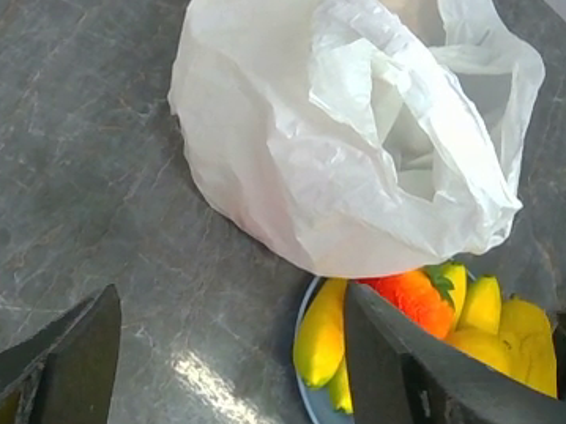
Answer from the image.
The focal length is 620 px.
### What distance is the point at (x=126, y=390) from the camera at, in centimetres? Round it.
43 centimetres

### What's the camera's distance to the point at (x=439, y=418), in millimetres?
84 millimetres

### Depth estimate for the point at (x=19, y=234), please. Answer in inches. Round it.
17 inches

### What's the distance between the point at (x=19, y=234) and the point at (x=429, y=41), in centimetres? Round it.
39 centimetres

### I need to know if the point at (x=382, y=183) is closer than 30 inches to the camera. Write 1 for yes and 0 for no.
1

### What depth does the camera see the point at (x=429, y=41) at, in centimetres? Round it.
58 centimetres

